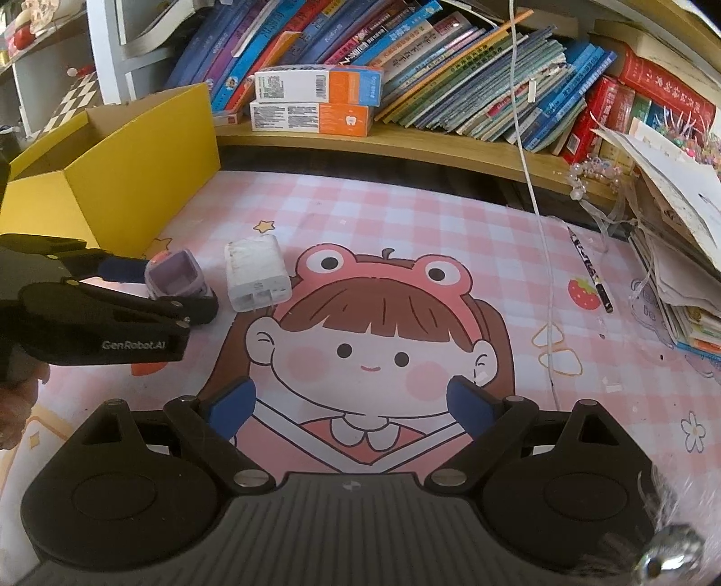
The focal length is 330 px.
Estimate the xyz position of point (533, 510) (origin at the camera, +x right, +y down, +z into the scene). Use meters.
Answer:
(0.031, 0.035, 0.042)

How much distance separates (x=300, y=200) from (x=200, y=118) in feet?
0.520

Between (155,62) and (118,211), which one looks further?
(155,62)

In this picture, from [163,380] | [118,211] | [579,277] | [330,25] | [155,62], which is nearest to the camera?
[163,380]

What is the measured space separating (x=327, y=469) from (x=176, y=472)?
13.0cm

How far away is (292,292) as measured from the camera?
0.819 ft

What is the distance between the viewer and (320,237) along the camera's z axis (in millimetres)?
293

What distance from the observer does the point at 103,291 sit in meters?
0.134

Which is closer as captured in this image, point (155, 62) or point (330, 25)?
point (330, 25)

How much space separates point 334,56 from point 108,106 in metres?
0.318

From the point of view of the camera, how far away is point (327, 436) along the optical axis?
17.7cm

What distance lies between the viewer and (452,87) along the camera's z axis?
1.101ft

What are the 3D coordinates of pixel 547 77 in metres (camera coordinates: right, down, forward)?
(0.245, -0.273, 0.292)

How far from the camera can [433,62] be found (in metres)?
0.323

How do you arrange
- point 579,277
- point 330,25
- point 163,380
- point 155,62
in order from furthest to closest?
point 155,62 → point 330,25 → point 579,277 → point 163,380

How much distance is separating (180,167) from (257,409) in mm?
271

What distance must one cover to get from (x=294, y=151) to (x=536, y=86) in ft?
1.088

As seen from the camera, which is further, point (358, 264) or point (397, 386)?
point (358, 264)

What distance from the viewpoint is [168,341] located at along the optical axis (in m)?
0.141

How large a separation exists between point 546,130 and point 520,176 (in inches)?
3.88

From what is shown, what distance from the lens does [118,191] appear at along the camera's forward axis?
227mm

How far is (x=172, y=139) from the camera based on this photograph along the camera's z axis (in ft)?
0.917

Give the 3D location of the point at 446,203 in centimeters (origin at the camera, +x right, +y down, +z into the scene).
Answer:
(10.4, -10.2, 33.8)
